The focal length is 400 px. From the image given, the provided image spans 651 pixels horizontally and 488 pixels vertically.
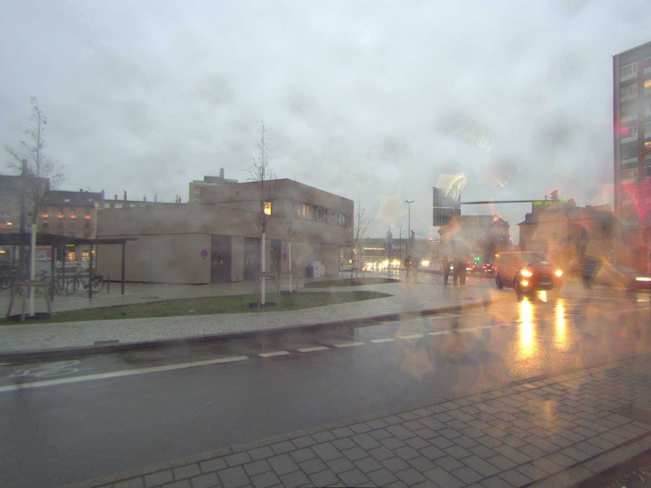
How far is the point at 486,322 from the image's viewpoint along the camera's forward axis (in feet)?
28.1

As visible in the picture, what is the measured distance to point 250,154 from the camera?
1340 centimetres

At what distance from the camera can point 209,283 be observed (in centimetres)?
2358

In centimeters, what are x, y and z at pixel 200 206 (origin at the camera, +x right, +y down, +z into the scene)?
(-720, -209, 2358)

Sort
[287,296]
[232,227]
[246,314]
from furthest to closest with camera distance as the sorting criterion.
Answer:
[232,227]
[287,296]
[246,314]

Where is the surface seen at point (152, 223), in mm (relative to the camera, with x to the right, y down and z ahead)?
(-10460, -1194, 24972)

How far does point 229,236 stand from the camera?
2593 cm

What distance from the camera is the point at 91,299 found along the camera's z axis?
615 inches

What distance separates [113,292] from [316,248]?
19.5 meters

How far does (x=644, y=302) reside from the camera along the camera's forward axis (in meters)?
24.2

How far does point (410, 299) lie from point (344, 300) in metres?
2.29

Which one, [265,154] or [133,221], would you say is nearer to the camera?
[265,154]

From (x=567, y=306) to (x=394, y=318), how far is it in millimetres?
11948

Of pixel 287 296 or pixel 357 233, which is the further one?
pixel 357 233

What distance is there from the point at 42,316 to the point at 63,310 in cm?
183

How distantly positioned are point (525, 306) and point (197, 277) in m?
17.4

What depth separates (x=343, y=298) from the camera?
48.1 ft

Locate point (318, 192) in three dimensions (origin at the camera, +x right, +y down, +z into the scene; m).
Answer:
(-0.62, -4.46, 36.12)

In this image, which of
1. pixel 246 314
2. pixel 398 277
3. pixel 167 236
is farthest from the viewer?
pixel 398 277

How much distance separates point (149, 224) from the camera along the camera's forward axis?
82.6 feet

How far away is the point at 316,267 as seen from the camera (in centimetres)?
3473

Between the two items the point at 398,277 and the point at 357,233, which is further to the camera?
the point at 398,277

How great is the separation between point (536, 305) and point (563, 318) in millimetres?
1204
